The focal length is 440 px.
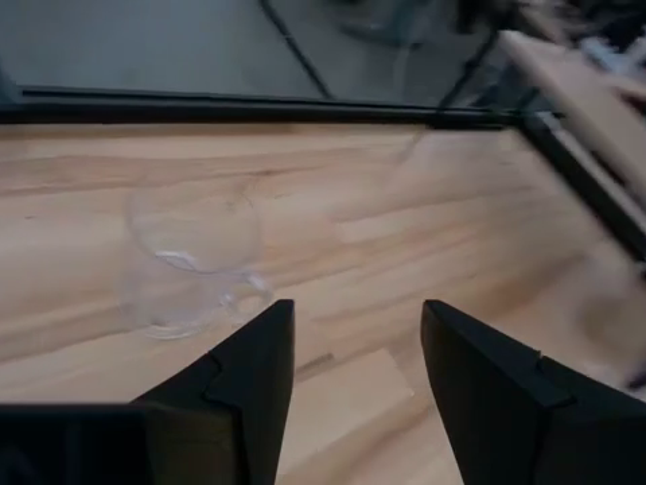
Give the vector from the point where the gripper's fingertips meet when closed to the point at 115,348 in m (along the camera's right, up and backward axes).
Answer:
(-0.133, -0.043, -0.147)

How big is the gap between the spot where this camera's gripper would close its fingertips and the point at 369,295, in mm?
267

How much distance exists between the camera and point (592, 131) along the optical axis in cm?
45.3

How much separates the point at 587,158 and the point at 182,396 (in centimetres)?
88.6

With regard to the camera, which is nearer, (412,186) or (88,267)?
(88,267)

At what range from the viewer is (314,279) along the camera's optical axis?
1.170ft

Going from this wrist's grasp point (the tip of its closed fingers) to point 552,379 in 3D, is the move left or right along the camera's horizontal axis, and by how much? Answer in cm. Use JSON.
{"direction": "right", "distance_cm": 2.5}

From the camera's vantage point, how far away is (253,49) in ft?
7.084

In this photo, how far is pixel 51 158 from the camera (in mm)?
311

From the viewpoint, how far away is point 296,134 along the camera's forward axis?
0.460 meters

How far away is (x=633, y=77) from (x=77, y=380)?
7.607ft

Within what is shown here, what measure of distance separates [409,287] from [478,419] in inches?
13.03

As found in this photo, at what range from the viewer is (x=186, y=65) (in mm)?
1838

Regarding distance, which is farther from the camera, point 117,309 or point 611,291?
point 611,291

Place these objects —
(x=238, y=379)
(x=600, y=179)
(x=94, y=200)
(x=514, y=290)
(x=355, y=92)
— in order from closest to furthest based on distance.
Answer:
(x=238, y=379), (x=94, y=200), (x=514, y=290), (x=600, y=179), (x=355, y=92)

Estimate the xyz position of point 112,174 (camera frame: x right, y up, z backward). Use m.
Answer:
(-0.159, 0.051, -0.327)

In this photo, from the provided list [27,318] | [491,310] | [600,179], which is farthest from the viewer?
[600,179]

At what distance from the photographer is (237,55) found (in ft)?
6.749

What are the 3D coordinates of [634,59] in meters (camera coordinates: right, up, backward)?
(1.330, 0.778, -1.857)

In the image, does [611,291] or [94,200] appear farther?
[611,291]

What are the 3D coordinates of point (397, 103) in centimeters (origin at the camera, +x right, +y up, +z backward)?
(10.0, 18.6, -58.4)

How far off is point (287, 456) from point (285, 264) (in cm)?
14.3

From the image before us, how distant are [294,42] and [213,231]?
227.6cm

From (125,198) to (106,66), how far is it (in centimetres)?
158.8

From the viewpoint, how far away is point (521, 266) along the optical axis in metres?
0.510

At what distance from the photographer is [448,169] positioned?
1.861 feet

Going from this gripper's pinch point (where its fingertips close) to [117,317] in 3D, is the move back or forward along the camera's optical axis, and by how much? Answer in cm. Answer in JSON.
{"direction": "forward", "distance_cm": 15.8}
